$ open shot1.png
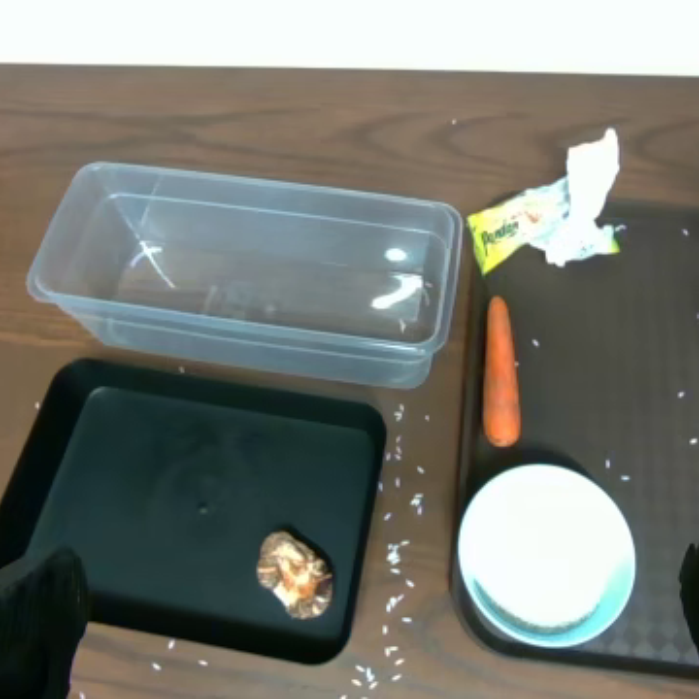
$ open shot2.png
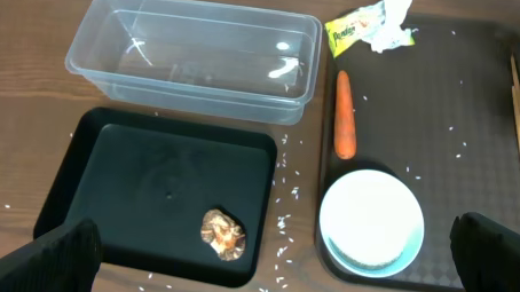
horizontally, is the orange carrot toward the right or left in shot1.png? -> right
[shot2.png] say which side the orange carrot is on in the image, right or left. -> right
